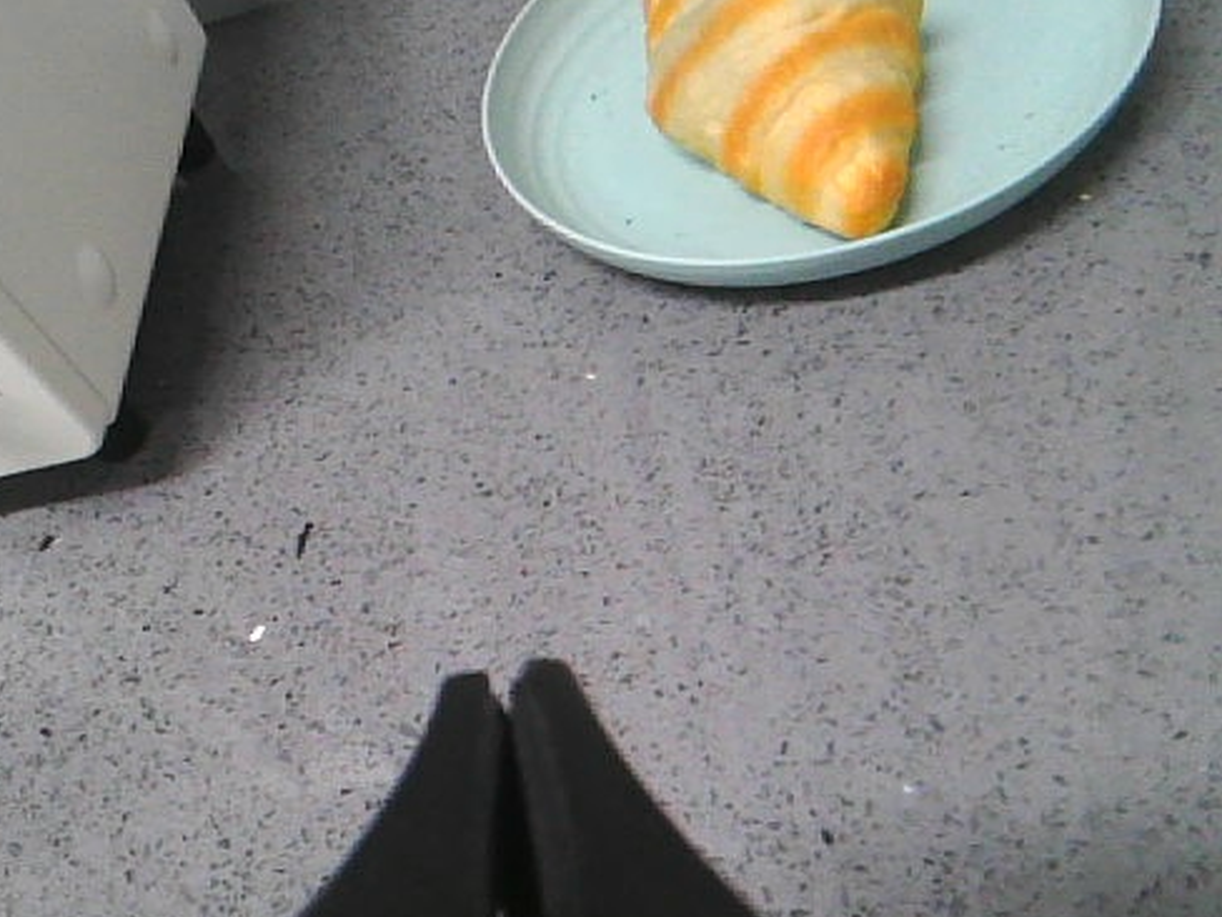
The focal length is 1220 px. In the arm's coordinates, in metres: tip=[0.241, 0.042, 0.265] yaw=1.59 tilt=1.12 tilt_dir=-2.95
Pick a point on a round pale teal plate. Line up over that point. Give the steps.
Round pale teal plate: at (579, 131)
Where the gripper would land: below the image
Gap right in the image ~ -0.020 m
Gap up in the image ~ 0.304 m
Image right, in the arm's axes = (cos(yaw), sin(yaw)) = (cos(1.59), sin(1.59)) = (-0.019, 1.000)
Image up, in the arm's axes = (-sin(yaw), cos(yaw)) = (-1.000, -0.019)
Move = gap right * image right + gap up * image up = -0.020 * (-0.019, 1.000) + 0.304 * (-1.000, -0.019) = (-0.304, -0.026) m
New position = tip + move = (0.241, 0.042) + (-0.304, -0.026) = (-0.063, 0.016) m
Distance to move = sqrt((-0.304)**2 + (-0.026)**2) = 0.305 m
Already lined up (within 0.02 m)? 0.305 >= 0.02, so no
